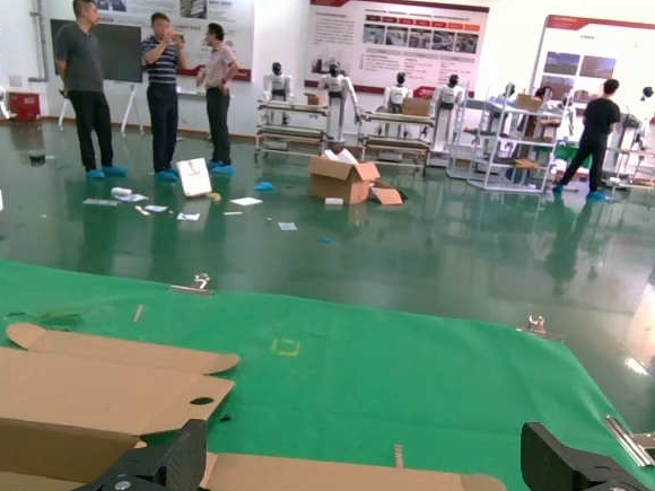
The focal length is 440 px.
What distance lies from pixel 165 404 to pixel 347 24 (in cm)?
578.7

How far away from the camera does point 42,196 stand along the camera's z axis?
12.358 feet

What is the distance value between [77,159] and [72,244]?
8.376 ft

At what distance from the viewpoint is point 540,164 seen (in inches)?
202.79

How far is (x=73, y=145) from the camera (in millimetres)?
5600

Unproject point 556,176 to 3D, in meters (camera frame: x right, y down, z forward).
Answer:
(2.826, -0.851, 5.367)

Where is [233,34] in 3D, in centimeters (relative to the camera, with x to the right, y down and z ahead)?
(-119.3, -267.9, 559.5)

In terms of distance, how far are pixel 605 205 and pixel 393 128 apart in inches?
104.90

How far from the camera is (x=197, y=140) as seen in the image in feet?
20.091

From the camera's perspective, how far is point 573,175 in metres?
5.112

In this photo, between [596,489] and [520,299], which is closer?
[596,489]

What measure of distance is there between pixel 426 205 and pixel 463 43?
7.621 ft

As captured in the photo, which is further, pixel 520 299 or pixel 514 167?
pixel 514 167

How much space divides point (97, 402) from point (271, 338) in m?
0.252

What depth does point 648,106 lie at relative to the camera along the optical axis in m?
4.966

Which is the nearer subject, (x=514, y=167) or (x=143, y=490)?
(x=143, y=490)

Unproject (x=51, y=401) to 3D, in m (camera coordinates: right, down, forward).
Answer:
(-0.278, 0.157, 0.449)

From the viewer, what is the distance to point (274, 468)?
0.427 metres

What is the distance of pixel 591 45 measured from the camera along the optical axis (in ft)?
16.443

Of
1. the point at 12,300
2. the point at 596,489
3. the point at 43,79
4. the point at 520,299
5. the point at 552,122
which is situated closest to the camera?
the point at 596,489

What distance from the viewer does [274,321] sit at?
27.65 inches

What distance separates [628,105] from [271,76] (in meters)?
4.319

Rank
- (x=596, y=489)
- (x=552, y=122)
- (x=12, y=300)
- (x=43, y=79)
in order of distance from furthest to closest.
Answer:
(x=43, y=79), (x=552, y=122), (x=12, y=300), (x=596, y=489)
